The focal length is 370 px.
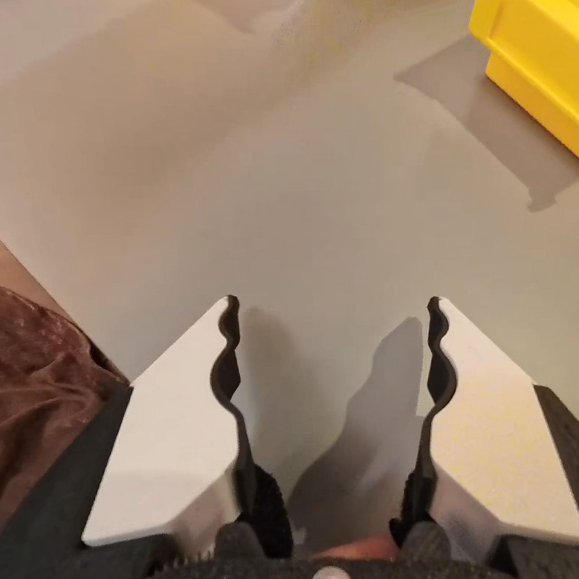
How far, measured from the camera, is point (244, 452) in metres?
0.071

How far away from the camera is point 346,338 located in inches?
6.16

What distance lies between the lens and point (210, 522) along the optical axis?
6.5cm

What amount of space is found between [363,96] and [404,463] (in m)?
0.190

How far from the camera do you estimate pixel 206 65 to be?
0.233 metres

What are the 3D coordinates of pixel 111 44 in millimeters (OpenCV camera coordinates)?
(-96, -133, 244)

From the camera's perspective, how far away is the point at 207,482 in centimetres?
6.6

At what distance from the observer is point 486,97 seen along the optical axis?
0.208 m

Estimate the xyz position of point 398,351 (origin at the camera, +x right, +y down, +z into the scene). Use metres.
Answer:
(0.048, 0.028, 0.151)

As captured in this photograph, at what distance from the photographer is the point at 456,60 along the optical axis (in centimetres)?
22.1

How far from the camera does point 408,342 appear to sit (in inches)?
6.00

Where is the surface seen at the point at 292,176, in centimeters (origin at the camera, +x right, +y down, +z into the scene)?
(0.4, -5.4, 19.5)

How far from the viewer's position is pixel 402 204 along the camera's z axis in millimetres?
183

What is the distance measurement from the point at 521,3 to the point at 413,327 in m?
0.145
